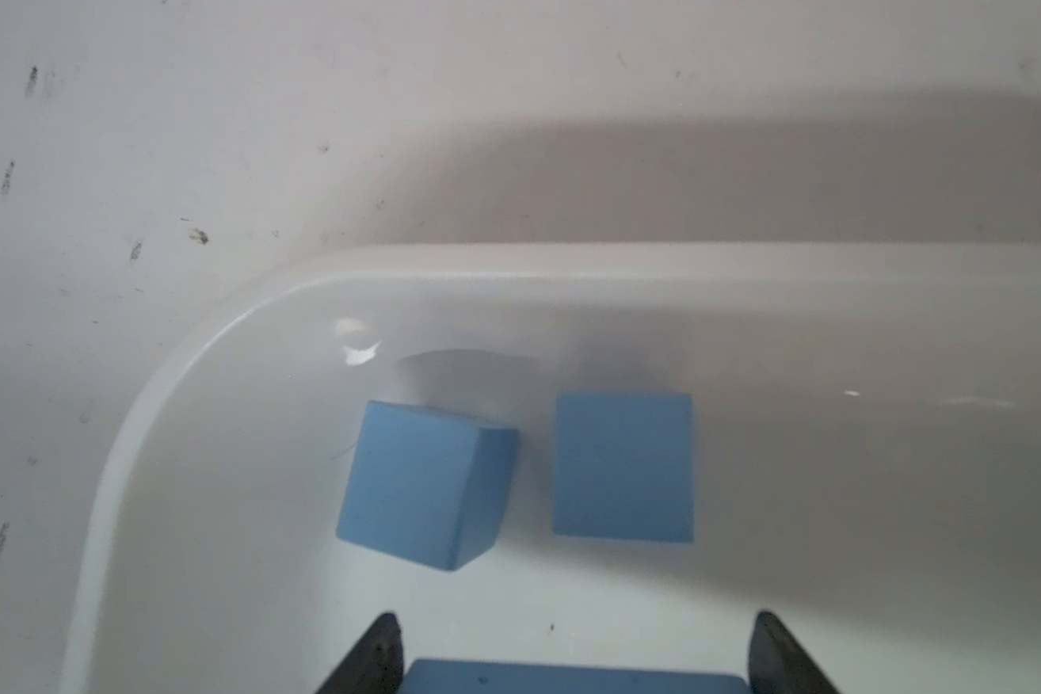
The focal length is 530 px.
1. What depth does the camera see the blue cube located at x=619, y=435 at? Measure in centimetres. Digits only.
11.5
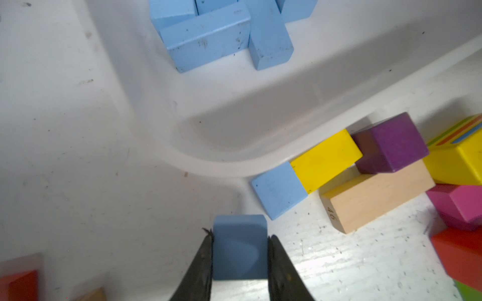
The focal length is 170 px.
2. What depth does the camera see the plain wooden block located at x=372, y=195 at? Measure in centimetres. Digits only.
11.7
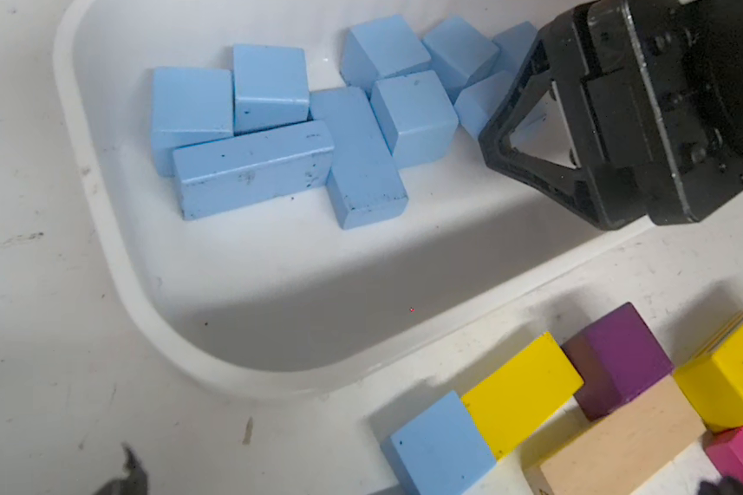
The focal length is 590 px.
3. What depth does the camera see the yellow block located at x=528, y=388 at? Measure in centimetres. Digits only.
22.7
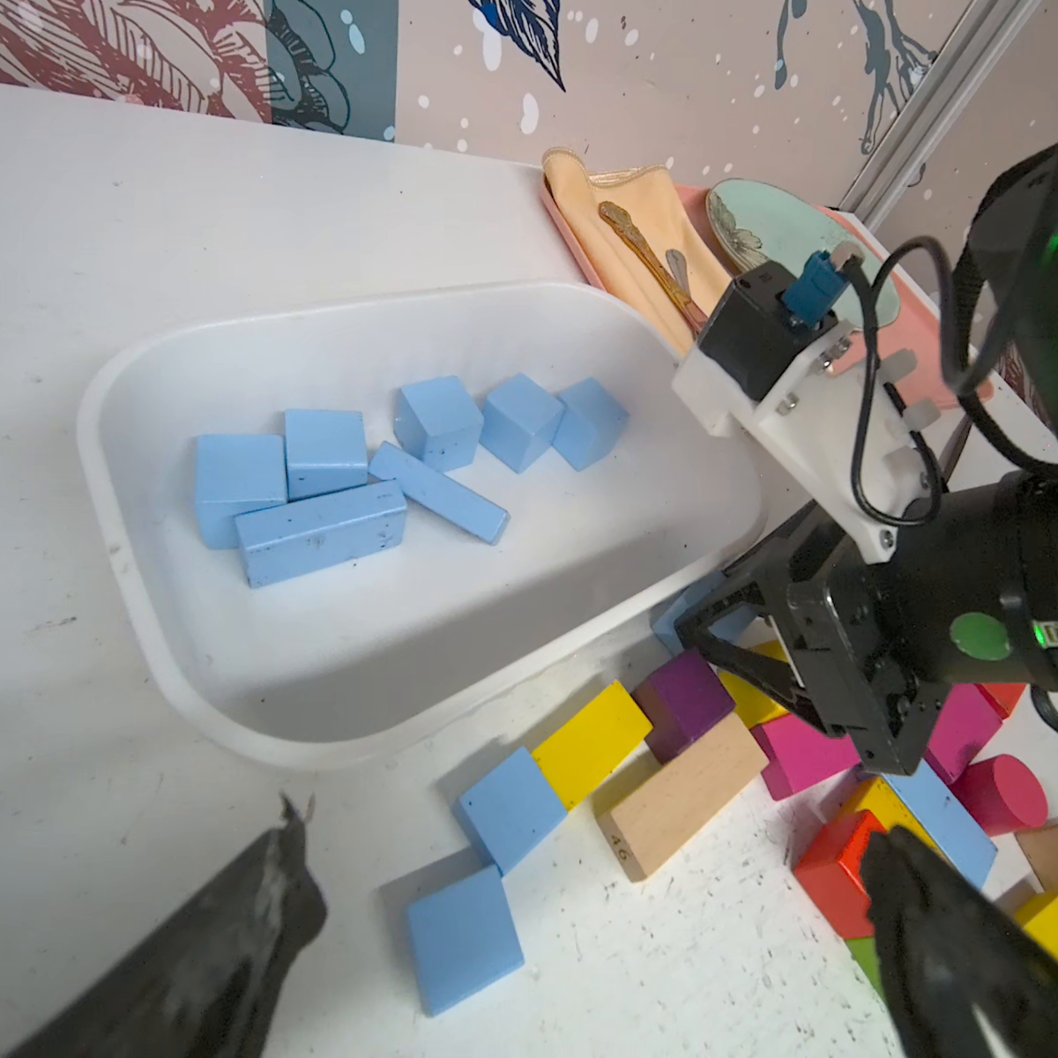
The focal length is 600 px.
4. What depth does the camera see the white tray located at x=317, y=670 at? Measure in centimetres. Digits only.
22.4
